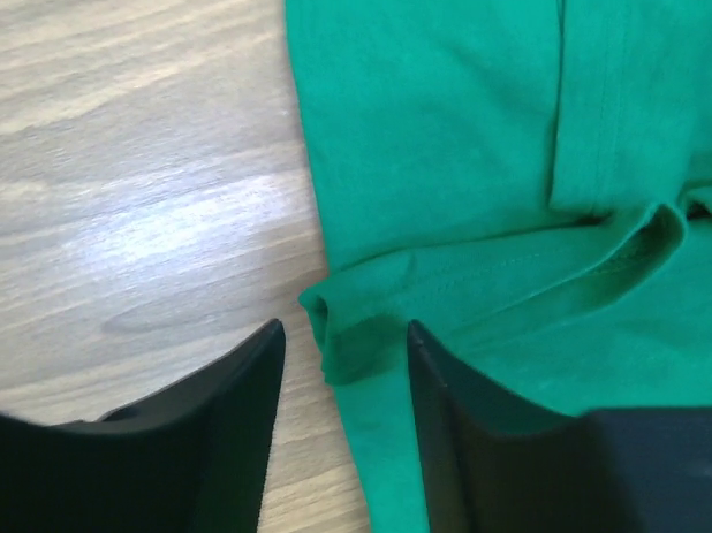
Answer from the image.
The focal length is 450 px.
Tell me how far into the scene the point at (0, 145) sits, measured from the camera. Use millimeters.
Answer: roughly 166 mm
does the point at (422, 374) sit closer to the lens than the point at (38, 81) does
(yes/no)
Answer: yes
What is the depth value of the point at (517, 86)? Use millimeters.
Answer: roughly 167 mm
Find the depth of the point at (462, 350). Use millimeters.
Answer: roughly 180 mm
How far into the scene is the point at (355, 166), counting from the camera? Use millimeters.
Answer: roughly 169 mm
